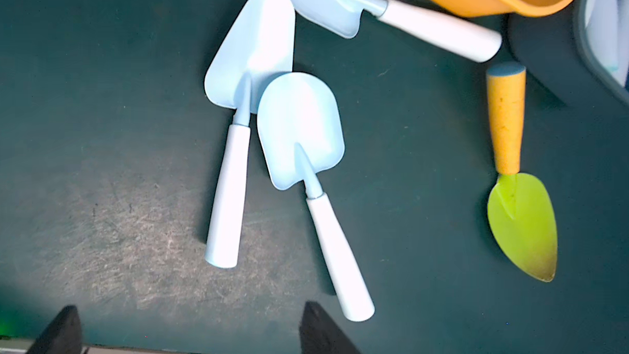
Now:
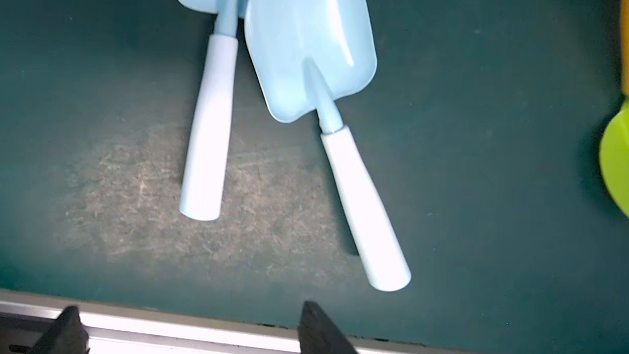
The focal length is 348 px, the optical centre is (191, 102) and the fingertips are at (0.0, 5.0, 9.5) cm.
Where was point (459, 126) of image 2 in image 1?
[398, 193]
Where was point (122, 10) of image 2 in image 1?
[164, 103]
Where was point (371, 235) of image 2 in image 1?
[345, 276]
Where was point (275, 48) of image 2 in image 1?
[276, 135]
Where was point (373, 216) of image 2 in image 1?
[346, 261]
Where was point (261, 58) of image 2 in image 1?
[267, 142]
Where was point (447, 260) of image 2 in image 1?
[395, 297]
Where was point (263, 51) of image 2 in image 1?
[269, 137]
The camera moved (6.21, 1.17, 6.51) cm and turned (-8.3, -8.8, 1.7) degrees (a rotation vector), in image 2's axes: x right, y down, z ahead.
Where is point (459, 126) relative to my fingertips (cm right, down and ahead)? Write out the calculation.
Match in image 1: (398, 193)
Lens distortion: small
With the camera's turn undone = (398, 193) rotated by (8.3, 8.8, -1.7) degrees = (473, 140)
Disparity in x = 473 - 459 = 14 px
Pixels from centre = 473 - 191 = 282 px
Depth = (focal length * move right - pixels from centre * move ahead) / disparity = (348 * 6.21 - 282 * 6.51) / 14 = (2161.08 - 1835.82) / 14 = 325.26 / 14 = 23.2 cm
Right of the camera: about 17.9 cm
Down from the camera: about 1.4 cm
From the fingertips = (right, down, depth) - fingertips = (17.9, 1.4, 23.2) - (0.0, 5.0, 9.5) = (17.9, -3.6, 13.7) cm
If I closed now, would that point be between the fingertips? no
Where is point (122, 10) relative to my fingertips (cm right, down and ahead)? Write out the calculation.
Match in image 1: (164, 103)
Lens distortion: small
With the camera's turn undone = (164, 103) rotated by (8.3, 8.8, -1.7) degrees = (217, 52)
Disparity in x = 217 - 122 = 95 px
Pixels from centre = 217 - 191 = 26 px
Depth = (focal length * move right - pixels from centre * move ahead) / disparity = (348 * 6.21 - 26 * 6.51) / 95 = (2161.08 - 169.26) / 95 = 1991.82 / 95 = 21.0 cm
Right of the camera: about -4.2 cm
Down from the camera: about -5.2 cm
From the fingertips = (right, down, depth) - fingertips = (-4.2, -5.2, 21.0) - (0.0, 5.0, 9.5) = (-4.2, -10.2, 11.5) cm
If I closed now, would that point be between the fingertips? no
